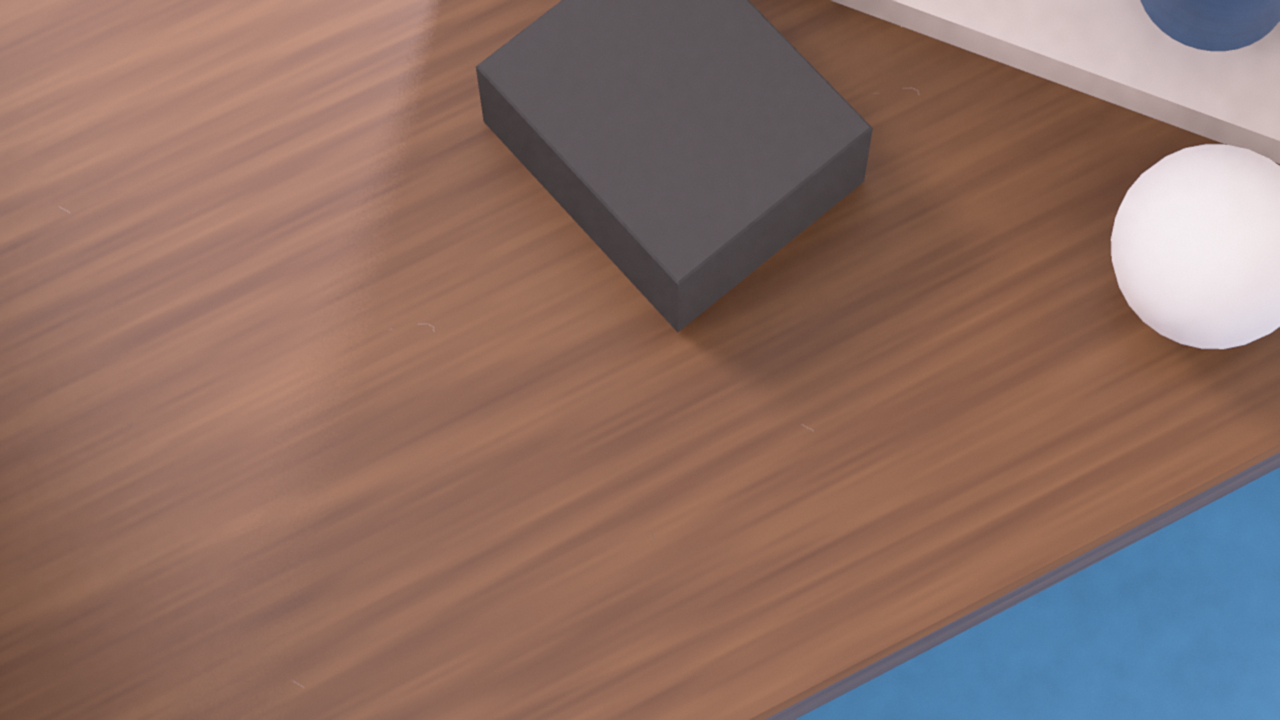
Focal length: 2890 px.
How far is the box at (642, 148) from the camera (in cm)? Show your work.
True size: about 9.3 cm
Opposite edges: (570, 215), (774, 27)
Size in the image = sqrt((774 - 570)^2 + (215 - 27)^2) = 277 px
Depth = focal length * true size / size in the image = 2890 * 9.3 / 277 = 97.0 cm
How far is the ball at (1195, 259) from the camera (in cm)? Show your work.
True size: about 6.4 cm
Opposite edges: (1195, 146), (1195, 346)
Size in the image = 346 - 146 = 200 px
Depth = focal length * true size / size in the image = 2890 * 6.4 / 200 = 92.5 cm
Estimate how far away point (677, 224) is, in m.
0.935
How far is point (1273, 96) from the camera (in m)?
0.981
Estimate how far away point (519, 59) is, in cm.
95.5
